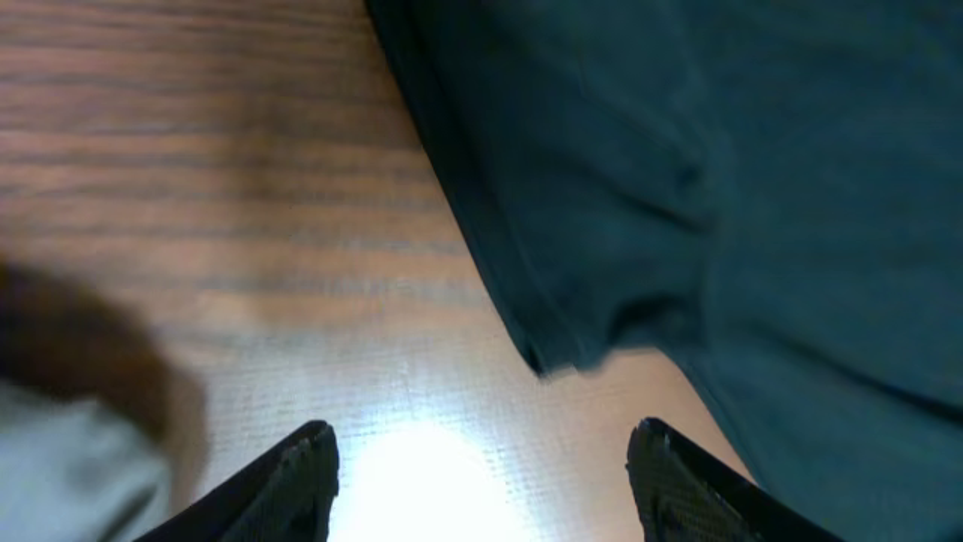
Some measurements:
gripper move toward the dark fabric located at (697, 149): Right 83 millimetres, up 32 millimetres, forward 119 millimetres
